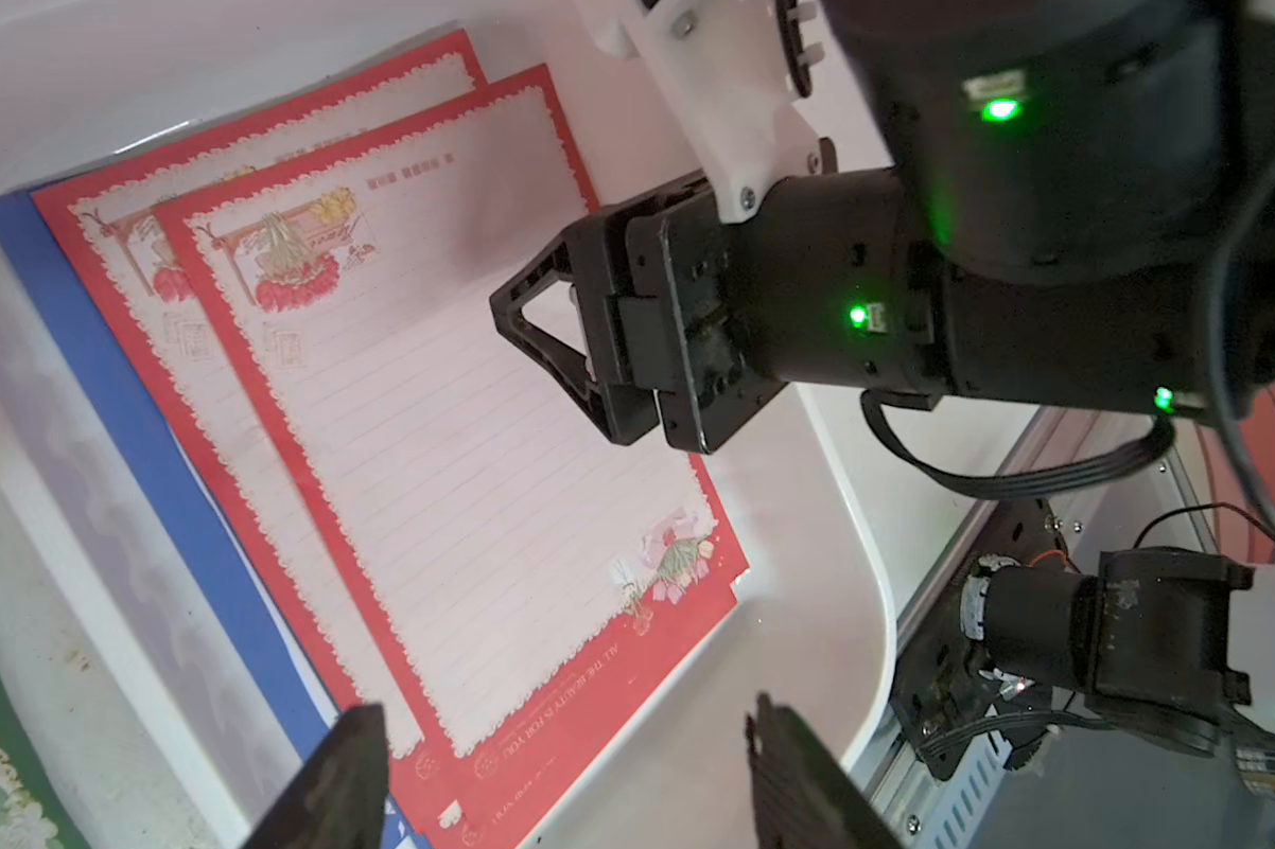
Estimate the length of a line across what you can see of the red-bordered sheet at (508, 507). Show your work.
True span ≈ 26.5 cm
Edge pixels: (350, 139), (609, 743)
Apparent span = √((609 - 350)² + (743 - 139)²) = 657 px
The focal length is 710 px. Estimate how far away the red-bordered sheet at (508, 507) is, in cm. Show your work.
Depth = focal length × true span / apparent span = 710 × 26.5 / 657 = 28.6 cm
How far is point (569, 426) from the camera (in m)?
0.321
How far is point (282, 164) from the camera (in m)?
0.272
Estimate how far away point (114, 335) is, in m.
0.237
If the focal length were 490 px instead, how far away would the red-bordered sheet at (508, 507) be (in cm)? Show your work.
Depth = focal length × true span / apparent span = 490 × 26.5 / 657 = 19.8 cm
